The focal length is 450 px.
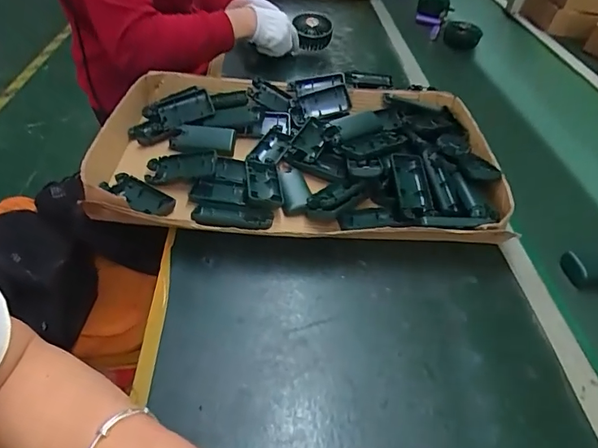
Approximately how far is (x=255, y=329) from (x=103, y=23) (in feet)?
1.870

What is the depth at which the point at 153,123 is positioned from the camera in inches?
26.02

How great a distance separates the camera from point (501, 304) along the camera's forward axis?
49.0 cm

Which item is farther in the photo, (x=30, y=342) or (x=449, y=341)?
(x=449, y=341)

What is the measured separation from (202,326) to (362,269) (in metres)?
0.189

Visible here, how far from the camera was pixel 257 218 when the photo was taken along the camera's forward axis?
537 millimetres

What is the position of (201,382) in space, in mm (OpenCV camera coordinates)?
(-87, 141, 398)

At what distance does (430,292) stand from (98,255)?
46.9cm

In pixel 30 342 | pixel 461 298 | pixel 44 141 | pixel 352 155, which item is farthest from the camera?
pixel 44 141

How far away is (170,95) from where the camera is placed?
27.42 inches

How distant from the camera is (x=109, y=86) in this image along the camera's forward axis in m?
0.795

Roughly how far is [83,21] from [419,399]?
0.806 m

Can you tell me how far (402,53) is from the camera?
104.7cm

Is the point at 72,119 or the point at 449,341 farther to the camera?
the point at 72,119

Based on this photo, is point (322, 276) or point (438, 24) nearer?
point (322, 276)

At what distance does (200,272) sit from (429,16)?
1.011 m

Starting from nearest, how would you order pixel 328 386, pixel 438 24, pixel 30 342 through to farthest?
pixel 30 342 < pixel 328 386 < pixel 438 24

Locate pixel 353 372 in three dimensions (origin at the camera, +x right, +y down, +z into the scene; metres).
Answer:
(0.051, 0.139, 0.418)

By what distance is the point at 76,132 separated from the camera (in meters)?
1.825

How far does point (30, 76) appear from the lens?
6.904 feet

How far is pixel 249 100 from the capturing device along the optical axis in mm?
707

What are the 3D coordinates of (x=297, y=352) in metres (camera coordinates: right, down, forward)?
(-0.002, 0.124, 0.430)

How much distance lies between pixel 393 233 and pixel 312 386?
0.201 m
